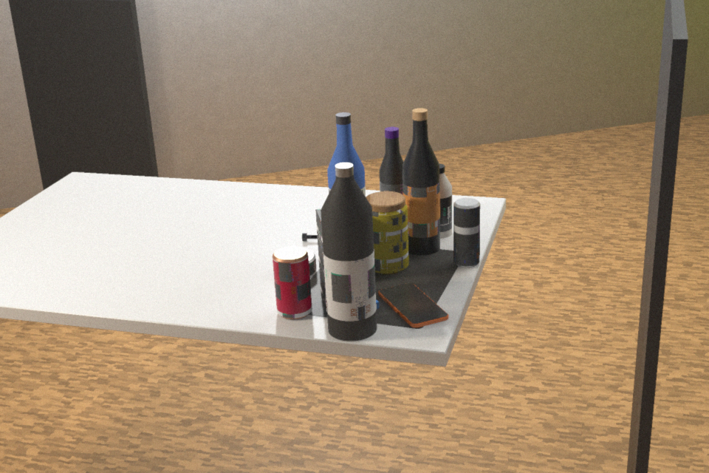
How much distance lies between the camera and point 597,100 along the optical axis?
5.144 meters

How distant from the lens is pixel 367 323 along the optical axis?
1702mm

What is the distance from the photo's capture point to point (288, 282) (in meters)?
1.753

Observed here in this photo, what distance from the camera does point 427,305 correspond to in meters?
1.797

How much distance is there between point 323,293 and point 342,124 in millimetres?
348

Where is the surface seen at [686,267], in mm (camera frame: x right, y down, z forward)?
(1240, 117, 3624)

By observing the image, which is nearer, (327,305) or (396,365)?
(327,305)

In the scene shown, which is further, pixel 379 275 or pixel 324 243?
pixel 379 275

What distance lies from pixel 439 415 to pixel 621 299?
966 mm

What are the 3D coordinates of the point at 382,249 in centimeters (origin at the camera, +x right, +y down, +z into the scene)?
(5.5, 2.6, 191.6)

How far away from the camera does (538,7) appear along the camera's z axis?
191.07 inches

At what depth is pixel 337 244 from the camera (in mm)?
1634

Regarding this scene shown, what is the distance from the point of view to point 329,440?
2.722m

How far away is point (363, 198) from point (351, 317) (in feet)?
0.696

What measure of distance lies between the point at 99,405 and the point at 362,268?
5.169 feet

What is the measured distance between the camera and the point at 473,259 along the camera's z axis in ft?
6.392

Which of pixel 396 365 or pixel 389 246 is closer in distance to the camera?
pixel 389 246

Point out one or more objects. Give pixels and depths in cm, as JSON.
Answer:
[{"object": "can", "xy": [292, 282], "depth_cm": 175.3}, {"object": "jar", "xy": [389, 232], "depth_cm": 190.1}]
